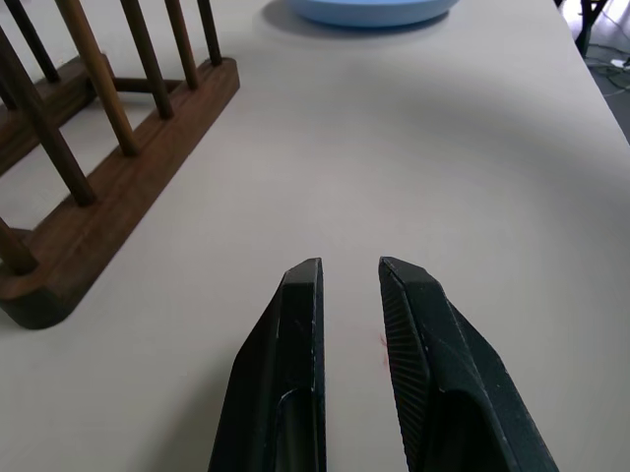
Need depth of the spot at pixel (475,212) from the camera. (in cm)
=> 17.7
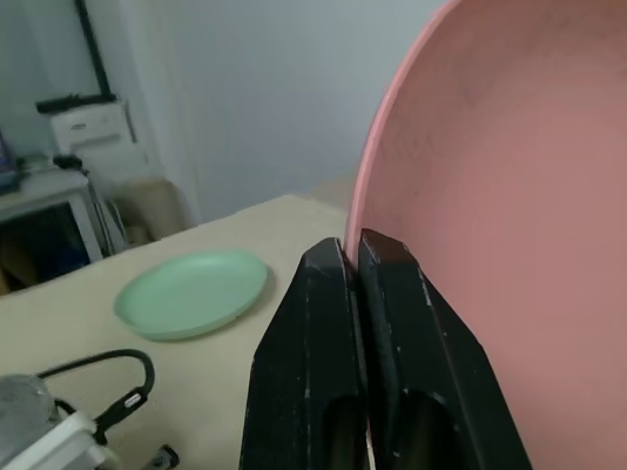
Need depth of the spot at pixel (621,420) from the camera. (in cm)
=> 14.0
